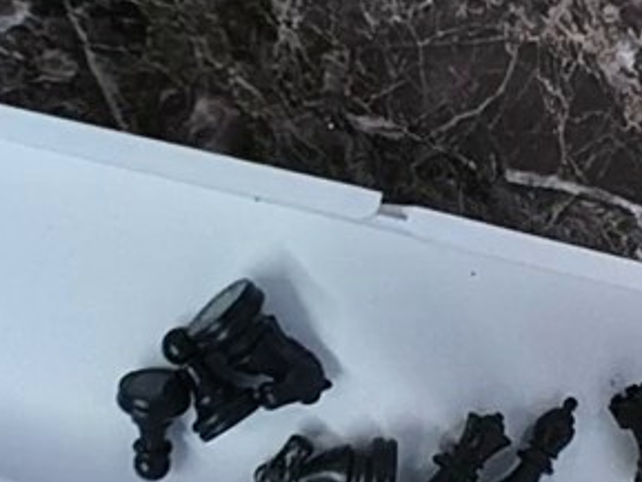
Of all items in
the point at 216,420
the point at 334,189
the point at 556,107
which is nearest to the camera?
the point at 334,189

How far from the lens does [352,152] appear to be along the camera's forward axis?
0.17 m

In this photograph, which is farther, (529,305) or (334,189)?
(529,305)

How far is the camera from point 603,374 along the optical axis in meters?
0.18

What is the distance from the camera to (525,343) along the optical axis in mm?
176

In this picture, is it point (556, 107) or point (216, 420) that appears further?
point (556, 107)

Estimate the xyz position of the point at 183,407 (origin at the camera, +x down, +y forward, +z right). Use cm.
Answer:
(3.6, 15.8, -2.9)

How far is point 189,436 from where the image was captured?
16.4 centimetres

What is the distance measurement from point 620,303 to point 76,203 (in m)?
0.13

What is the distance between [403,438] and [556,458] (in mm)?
38

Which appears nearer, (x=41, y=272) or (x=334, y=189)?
(x=334, y=189)

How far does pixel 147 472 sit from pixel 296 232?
62 millimetres

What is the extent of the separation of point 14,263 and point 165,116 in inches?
1.83

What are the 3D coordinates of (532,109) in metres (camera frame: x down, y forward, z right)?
(-0.030, 0.177, 0.051)

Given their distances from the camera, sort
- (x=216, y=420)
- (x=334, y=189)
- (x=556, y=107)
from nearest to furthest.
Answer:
1. (x=334, y=189)
2. (x=216, y=420)
3. (x=556, y=107)

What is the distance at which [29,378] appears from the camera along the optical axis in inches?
6.22

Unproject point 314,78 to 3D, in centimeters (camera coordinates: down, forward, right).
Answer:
(-3.6, 16.8, -0.1)

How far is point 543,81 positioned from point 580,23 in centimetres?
1.9

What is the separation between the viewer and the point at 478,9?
0.17 metres

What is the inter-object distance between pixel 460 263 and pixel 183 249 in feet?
0.20

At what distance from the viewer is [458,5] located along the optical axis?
172 millimetres

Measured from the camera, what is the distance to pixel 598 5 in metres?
0.18

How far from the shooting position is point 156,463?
0.520 feet
